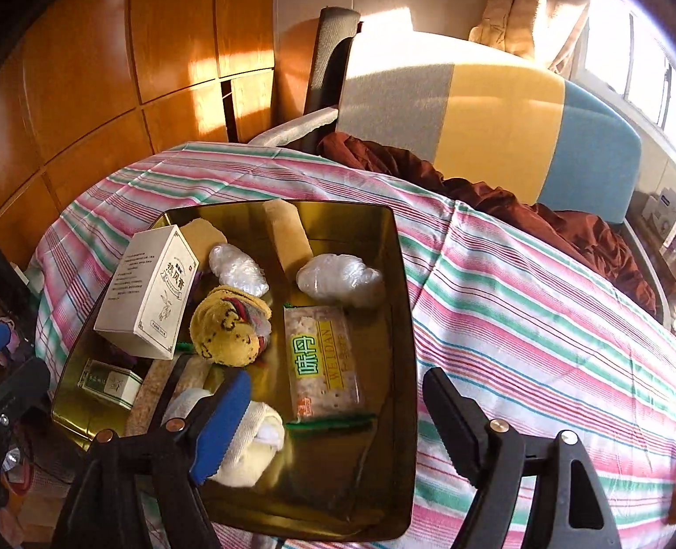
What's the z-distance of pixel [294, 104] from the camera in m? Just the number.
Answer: 1.180
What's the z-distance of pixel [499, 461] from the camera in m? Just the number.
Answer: 0.050
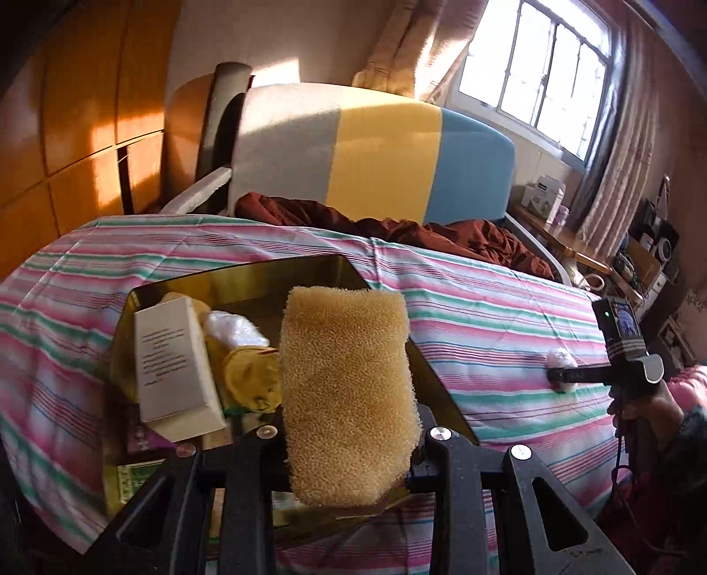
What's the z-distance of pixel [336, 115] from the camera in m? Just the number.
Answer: 0.798
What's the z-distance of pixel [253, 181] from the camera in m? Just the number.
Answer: 0.895
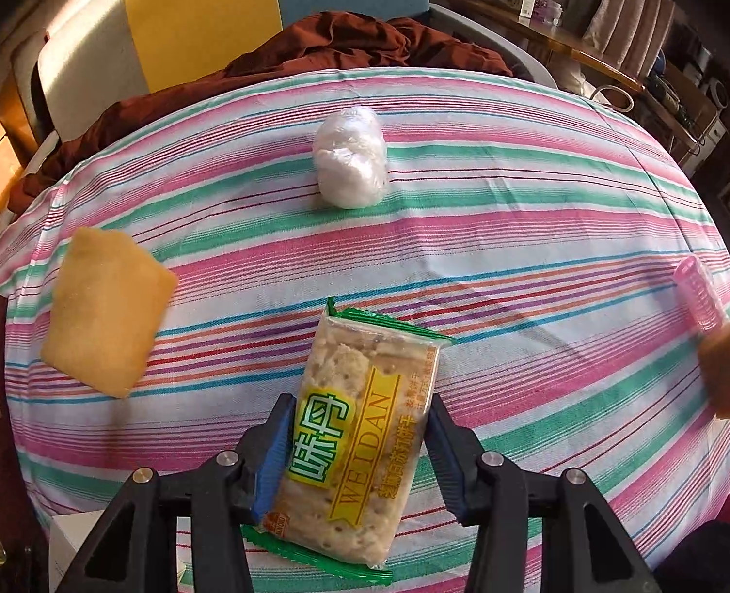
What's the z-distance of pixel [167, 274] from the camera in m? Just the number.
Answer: 0.143
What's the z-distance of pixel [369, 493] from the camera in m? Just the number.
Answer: 0.086
